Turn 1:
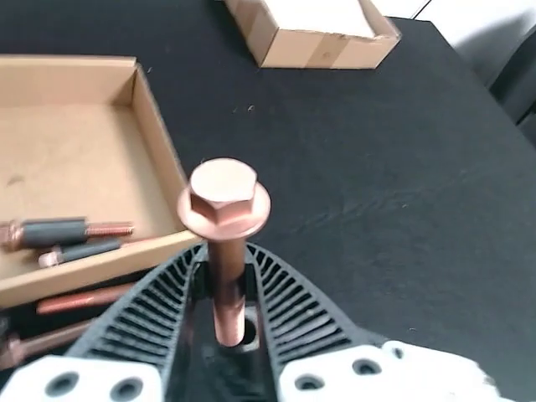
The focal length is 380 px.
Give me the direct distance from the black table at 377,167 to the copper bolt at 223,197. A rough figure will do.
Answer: 338 mm.
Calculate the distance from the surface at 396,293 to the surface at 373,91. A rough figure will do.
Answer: 295 mm.
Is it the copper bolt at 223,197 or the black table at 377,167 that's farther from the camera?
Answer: The black table.
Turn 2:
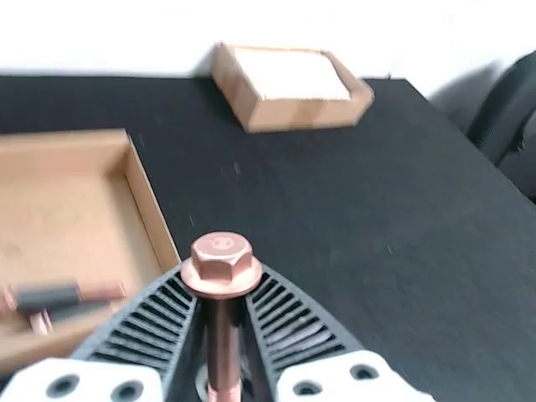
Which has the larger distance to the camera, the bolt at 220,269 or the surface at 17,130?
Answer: The surface at 17,130.
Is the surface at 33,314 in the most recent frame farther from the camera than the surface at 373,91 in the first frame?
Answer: No.
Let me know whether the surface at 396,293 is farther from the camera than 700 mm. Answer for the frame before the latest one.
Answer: No.
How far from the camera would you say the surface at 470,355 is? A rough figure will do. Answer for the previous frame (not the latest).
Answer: 298 mm.
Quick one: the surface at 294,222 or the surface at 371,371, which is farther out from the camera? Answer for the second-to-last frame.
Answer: The surface at 294,222.
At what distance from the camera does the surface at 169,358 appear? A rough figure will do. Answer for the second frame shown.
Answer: 85 mm.
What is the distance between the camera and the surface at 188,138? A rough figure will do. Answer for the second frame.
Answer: 465 mm.
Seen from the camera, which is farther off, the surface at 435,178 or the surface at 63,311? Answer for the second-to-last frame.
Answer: The surface at 435,178.
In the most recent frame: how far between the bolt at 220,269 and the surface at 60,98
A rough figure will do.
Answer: 444 mm.
